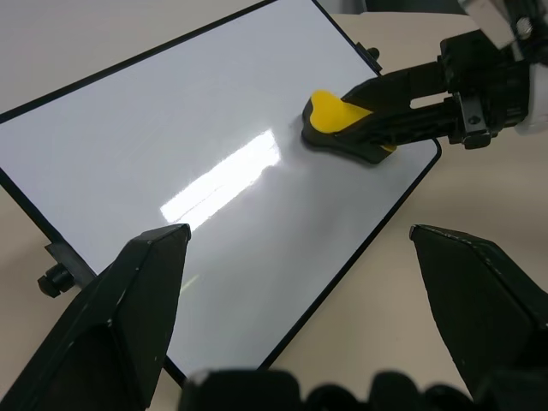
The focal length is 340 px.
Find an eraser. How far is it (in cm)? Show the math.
Pixel: (330, 116)
Endpoints: (302, 112), (390, 153)
Size in pixels = √((390 − 302)² + (153 − 112)²) = 97 px
Physical size ≈ 7.0 cm
Depth = focal length × physical size ÷ size in pixels = 340 × 7.0 ÷ 97 = 24.5 cm
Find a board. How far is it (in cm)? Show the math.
Pixel: (171, 129)
Endpoints: (130, 63), (336, 283)
Size in pixels = √((336 − 130)² + (283 − 63)²) = 301 px
Physical size ≈ 19.5 cm
Depth = focal length × physical size ÷ size in pixels = 340 × 19.5 ÷ 301 = 22.0 cm
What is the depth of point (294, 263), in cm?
21.5
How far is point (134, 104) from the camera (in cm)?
20.9
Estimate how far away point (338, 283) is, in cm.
22.7
